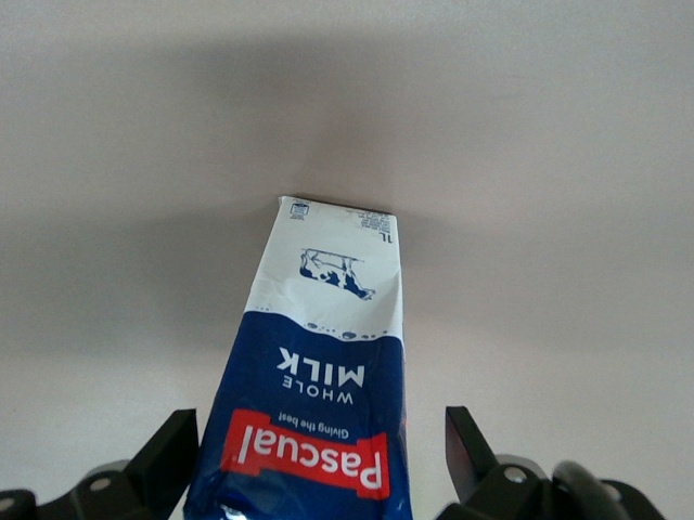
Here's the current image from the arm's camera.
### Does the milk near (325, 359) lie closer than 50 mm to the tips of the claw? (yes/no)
Yes

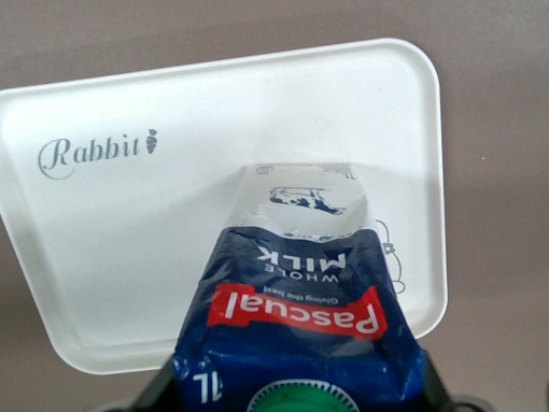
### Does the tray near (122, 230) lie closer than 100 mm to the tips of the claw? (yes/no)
No

